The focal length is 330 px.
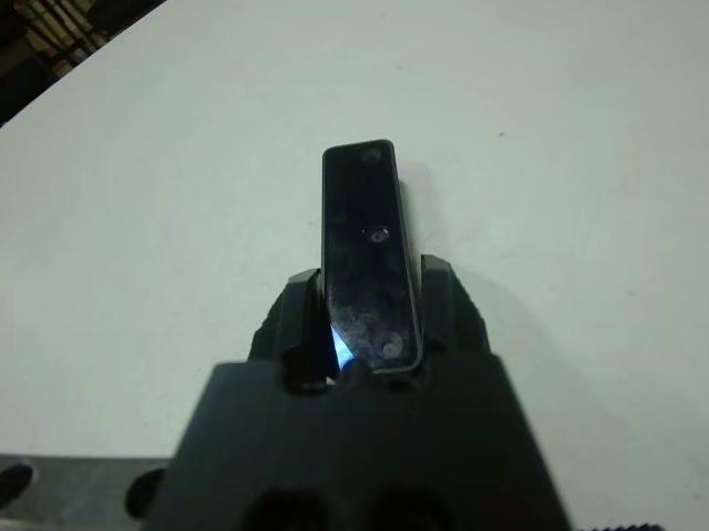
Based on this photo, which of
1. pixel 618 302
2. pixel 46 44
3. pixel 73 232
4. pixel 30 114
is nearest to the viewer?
pixel 618 302

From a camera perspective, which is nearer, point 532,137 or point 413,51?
point 532,137

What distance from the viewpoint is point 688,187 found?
0.324 feet

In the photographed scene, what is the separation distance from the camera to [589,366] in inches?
3.36

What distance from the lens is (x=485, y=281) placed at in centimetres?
10.5

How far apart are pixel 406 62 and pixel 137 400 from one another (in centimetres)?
19.2

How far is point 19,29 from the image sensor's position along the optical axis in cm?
159.7

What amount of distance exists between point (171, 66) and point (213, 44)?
1.38 inches

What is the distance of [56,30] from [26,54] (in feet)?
0.65

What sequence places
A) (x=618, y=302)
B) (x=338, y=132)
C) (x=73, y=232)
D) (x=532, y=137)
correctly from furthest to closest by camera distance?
1. (x=73, y=232)
2. (x=338, y=132)
3. (x=532, y=137)
4. (x=618, y=302)

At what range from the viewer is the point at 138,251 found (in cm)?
16.5

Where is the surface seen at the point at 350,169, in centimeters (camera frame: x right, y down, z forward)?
(-0.1, -3.5, 12.2)

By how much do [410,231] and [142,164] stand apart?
17.0 centimetres

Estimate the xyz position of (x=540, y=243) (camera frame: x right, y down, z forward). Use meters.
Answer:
(0.060, -0.007, 0.105)

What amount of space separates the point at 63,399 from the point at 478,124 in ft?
0.68

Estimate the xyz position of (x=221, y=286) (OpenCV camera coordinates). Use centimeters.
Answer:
(-5.5, 0.9, 13.8)

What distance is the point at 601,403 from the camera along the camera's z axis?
81mm

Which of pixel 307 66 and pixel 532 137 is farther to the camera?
pixel 307 66

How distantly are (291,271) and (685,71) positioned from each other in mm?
167

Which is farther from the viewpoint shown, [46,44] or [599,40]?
[46,44]

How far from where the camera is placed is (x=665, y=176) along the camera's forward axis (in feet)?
0.34

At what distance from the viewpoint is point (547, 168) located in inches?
4.62

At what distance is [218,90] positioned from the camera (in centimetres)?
21.1
